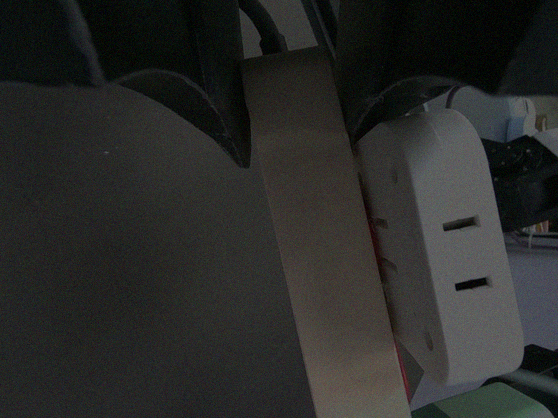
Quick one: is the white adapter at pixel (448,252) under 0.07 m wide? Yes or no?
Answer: Yes.
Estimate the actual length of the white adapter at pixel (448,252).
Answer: 0.068 m.
